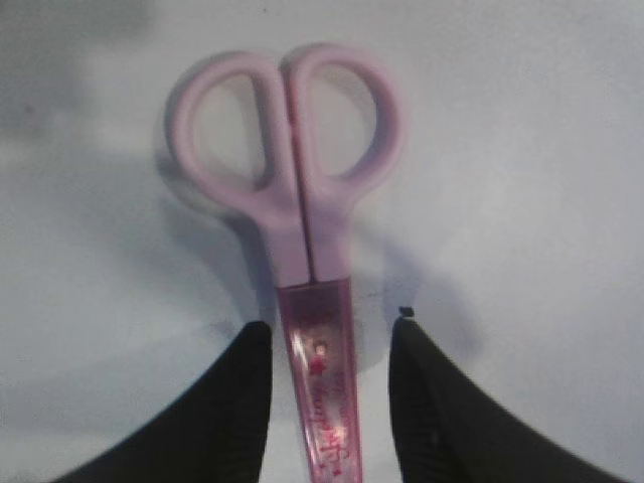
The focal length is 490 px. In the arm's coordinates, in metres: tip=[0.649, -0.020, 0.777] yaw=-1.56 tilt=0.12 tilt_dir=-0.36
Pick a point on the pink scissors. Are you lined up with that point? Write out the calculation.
Pink scissors: pixel (293, 201)
Where the gripper would land: (331, 352)
Offset right in the image ≈ -0.010 m
Offset up in the image ≈ 0.037 m
Image right, in the arm's axes = (cos(yaw), sin(yaw)) = (cos(-1.56), sin(-1.56)) = (0.011, -1.000)
Image up, in the arm's axes = (-sin(yaw), cos(yaw)) = (1.000, 0.011)
Move = offset right · image right + offset up · image up = -0.010 · (0.011, -1.000) + 0.037 · (1.000, 0.011) = (0.037, 0.010) m
Target = tip + move = (0.649, -0.020) + (0.037, 0.010) = (0.686, -0.010) m
Distance to move = √(0.037² + 0.010²) = 0.038 m
Lined up (within 0.02 m)? 0.038 ≥ 0.02, so no
